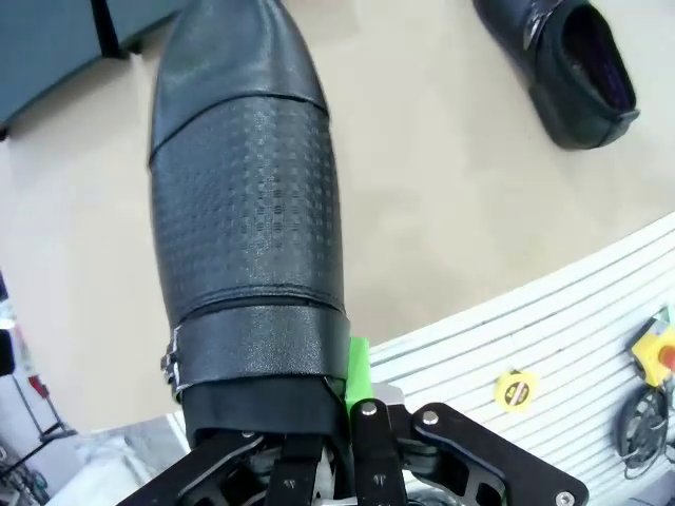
the spot at 344,441 distance to camera: 107 millimetres.
nearer item, the spot at 354,196 vs the spot at 137,446: The spot at 354,196.
estimated 3D distance, the spot at 16,239 to the spot at 165,27: 319 millimetres.
the spot at 421,169 camera distance: 341 millimetres.
distance from camera to the spot at 451,63: 328 millimetres.
distance the spot at 137,446 to the spot at 451,63: 1769 millimetres.
